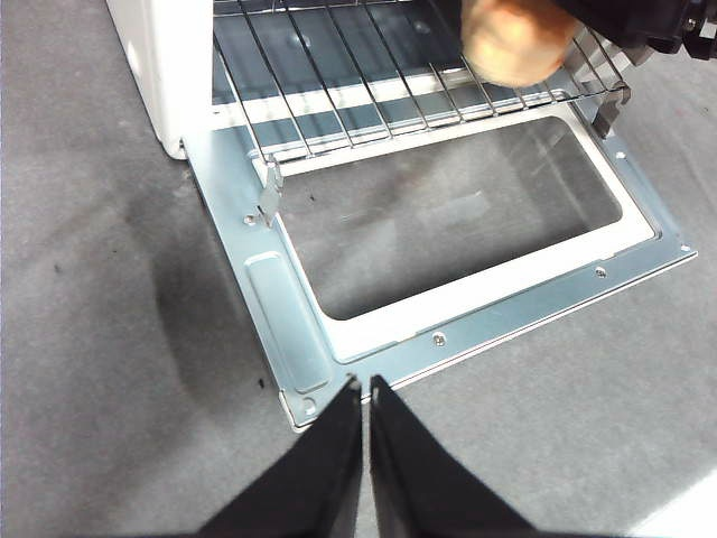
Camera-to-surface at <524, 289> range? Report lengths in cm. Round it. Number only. 29
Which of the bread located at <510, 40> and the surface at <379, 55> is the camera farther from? surface at <379, 55>
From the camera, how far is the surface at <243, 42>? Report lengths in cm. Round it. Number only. 33
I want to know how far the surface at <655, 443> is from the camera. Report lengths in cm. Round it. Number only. 32
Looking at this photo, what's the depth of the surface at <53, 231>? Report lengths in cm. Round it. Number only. 27
